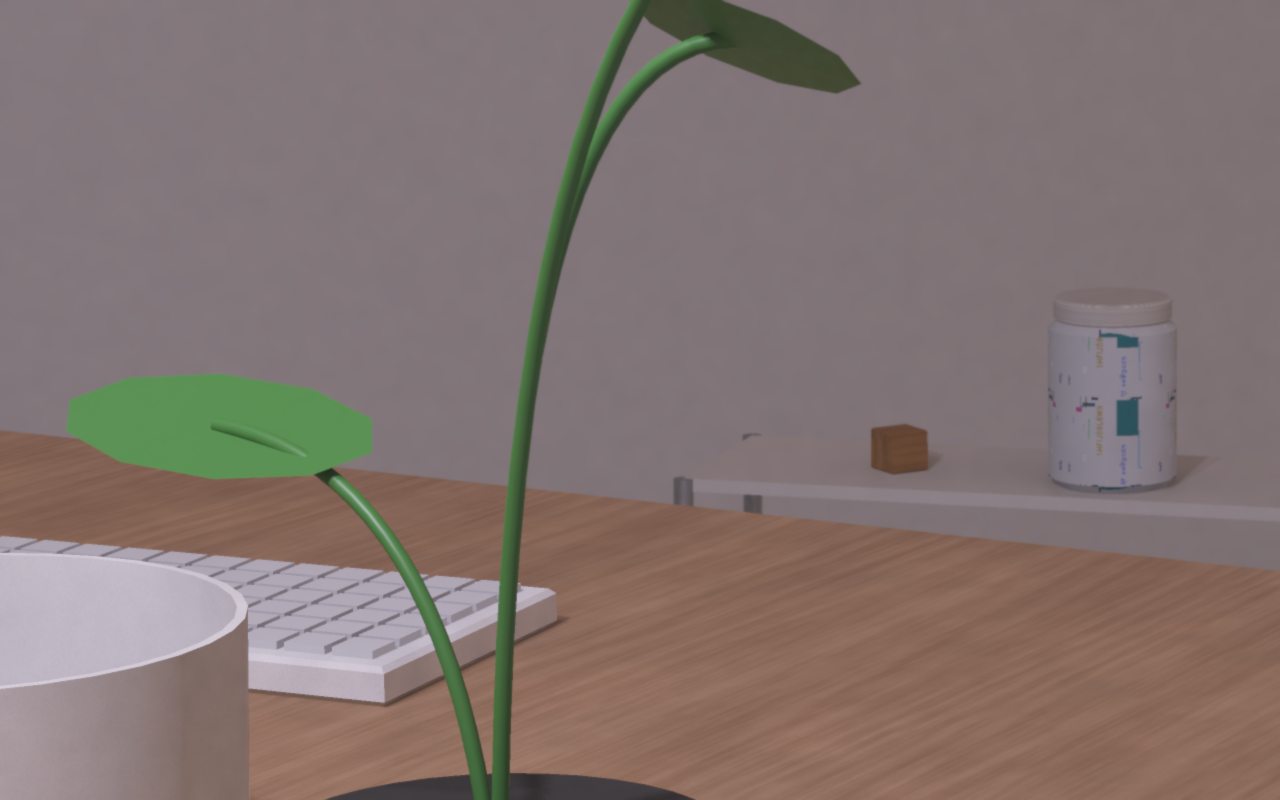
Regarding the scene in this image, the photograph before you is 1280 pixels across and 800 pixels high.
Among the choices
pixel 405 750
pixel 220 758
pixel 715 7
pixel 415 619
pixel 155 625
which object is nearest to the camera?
pixel 715 7

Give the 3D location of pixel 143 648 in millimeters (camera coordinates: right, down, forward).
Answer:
(-145, 73, 1288)

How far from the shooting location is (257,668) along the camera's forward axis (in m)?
1.513

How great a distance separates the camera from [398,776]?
1407 millimetres

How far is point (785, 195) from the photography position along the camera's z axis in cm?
488.8

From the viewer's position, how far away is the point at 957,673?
60.11 inches

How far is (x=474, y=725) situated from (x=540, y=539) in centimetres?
75.3

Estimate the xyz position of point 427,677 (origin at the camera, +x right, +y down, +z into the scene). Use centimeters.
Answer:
(-7.3, 9.6, 152.0)

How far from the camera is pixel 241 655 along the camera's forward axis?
47.70 inches

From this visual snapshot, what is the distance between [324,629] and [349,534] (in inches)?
9.29

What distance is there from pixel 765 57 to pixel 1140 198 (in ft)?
13.769

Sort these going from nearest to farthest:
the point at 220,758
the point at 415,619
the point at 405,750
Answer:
1. the point at 220,758
2. the point at 405,750
3. the point at 415,619

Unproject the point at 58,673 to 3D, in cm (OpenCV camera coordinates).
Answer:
(-17.2, 8.1, 130.2)

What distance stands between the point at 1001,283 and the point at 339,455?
4040 millimetres

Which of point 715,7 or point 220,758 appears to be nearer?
point 715,7

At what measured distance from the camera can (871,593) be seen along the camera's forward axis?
5.413 feet

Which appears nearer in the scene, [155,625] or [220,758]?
[220,758]

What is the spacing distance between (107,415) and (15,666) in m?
0.256

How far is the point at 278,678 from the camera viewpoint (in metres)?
1.510

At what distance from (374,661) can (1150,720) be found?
0.866 feet

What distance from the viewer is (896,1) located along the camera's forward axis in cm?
491.2

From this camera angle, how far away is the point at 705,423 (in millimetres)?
4887
